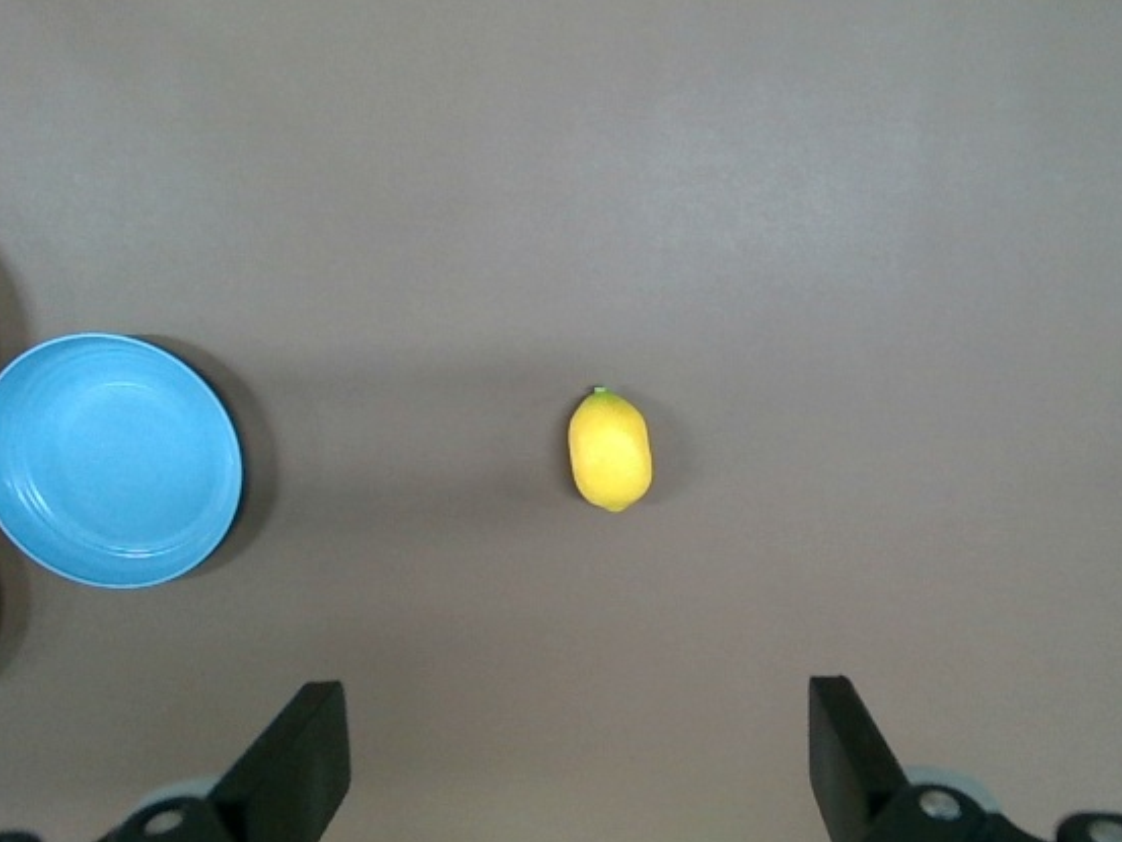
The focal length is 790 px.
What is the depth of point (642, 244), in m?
0.587
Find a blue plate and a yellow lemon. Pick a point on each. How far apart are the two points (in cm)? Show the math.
Blue plate: pixel (110, 457), depth ≈ 59.8 cm
Yellow lemon: pixel (611, 453), depth ≈ 55.2 cm
Offset in the image plane ≈ 38.6 cm
Depth offset = 59.8 − 55.2 = 4.6 cm
Distance = √(offset in the image plane² + depth offset²) = √(38.6² + 4.6²) = 38.9 cm
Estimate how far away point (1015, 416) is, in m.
0.612
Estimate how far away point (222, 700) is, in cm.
64.3
